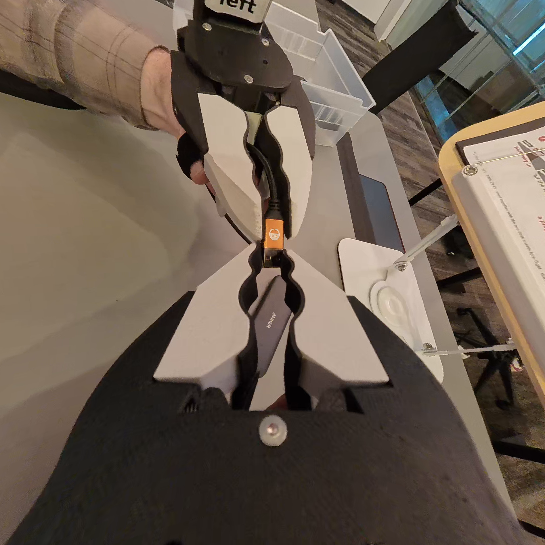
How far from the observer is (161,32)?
0.41 metres

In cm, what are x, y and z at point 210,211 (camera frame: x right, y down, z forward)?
(-8.2, -8.1, 30.5)

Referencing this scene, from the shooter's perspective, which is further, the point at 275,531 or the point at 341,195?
the point at 341,195

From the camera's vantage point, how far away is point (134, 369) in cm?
6.6

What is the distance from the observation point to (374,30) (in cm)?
390.8

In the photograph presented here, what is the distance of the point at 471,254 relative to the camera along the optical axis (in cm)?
223.2

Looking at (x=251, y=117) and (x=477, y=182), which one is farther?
(x=477, y=182)

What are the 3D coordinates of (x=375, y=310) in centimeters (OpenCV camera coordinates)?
(15.2, 5.6, 34.4)

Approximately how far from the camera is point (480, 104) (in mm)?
3749

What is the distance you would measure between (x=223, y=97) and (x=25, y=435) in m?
0.27

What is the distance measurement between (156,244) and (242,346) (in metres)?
0.23

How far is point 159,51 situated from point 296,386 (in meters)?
0.34

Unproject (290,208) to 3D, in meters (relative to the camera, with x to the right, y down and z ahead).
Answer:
(0.010, -0.038, 0.138)

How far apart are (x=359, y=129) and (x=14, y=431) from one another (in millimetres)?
733

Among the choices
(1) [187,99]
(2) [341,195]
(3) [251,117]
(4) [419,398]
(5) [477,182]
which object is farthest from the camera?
(2) [341,195]

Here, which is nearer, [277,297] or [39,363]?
[39,363]

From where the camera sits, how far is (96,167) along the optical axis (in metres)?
0.27

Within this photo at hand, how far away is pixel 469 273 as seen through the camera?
5.301 ft

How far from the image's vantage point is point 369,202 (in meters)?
0.46

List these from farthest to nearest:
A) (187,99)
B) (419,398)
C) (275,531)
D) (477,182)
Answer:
1. (477,182)
2. (187,99)
3. (419,398)
4. (275,531)

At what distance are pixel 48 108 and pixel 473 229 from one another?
1.599 ft

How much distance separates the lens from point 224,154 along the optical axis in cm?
13.1

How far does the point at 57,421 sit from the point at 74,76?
29.3 centimetres
